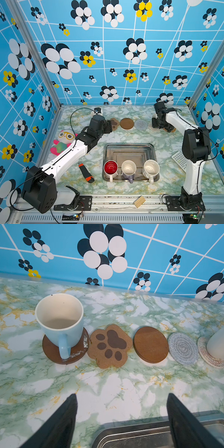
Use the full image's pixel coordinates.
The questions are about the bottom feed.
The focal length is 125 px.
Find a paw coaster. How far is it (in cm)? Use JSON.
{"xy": [110, 346], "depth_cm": 35.2}
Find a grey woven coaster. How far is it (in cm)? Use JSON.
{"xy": [183, 347], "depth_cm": 40.0}
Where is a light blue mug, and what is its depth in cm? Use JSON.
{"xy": [60, 319], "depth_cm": 29.6}
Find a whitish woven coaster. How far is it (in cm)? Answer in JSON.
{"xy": [206, 355], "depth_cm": 40.6}
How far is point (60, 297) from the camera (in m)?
0.26
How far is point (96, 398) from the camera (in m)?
0.29
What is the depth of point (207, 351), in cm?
41.7
